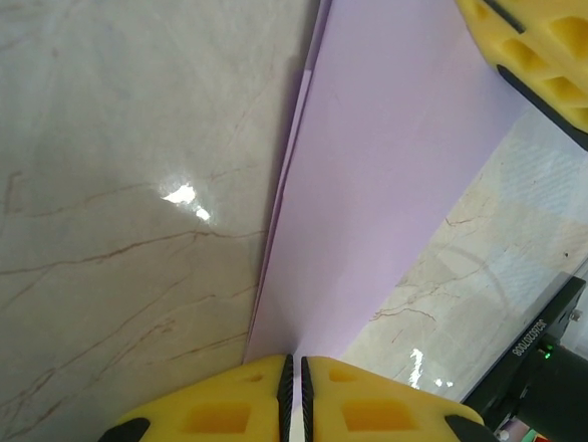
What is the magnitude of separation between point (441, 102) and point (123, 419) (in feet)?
0.305

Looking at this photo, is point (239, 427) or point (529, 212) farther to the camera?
point (529, 212)

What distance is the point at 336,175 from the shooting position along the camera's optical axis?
79 millimetres

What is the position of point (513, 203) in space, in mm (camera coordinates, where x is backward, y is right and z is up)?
(-158, 88, 7)

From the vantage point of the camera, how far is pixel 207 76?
5.4 centimetres

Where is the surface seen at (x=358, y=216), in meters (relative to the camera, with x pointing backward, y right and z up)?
(-0.090, 0.015, 0.001)

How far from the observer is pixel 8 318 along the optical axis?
48mm

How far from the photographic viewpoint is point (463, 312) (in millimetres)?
170

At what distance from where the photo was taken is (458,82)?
96 mm

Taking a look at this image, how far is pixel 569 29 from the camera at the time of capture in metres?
0.068

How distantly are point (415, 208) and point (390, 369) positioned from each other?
65 millimetres

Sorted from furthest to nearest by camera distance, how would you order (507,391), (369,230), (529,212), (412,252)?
(507,391)
(529,212)
(412,252)
(369,230)

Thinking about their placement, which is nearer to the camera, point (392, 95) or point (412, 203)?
point (392, 95)

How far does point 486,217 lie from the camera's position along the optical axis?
0.144 metres

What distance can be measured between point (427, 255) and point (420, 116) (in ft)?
0.161

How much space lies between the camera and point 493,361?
0.824ft

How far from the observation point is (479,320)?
19.2 centimetres

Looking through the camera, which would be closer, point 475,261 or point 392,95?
point 392,95

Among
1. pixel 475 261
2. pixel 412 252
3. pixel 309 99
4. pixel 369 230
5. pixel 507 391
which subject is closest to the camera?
pixel 309 99

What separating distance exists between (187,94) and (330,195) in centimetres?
3.7

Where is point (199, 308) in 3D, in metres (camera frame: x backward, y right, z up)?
(-0.069, -0.017, -0.015)

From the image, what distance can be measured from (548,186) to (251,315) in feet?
0.547
